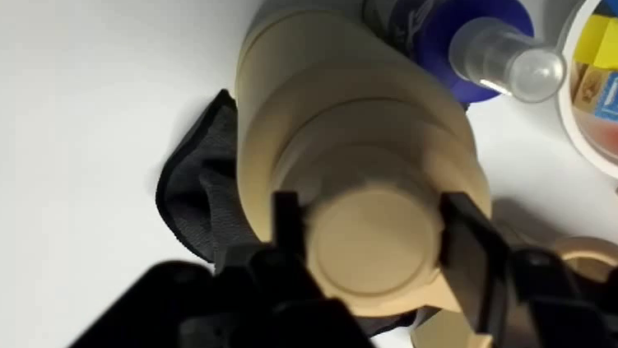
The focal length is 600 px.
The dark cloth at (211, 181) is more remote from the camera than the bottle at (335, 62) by 0.18 metres.
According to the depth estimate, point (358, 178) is 0.15 metres from the camera.
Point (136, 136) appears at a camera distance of 0.39 metres.
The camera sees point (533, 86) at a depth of 0.22 metres.
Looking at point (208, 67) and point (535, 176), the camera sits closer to point (208, 67).
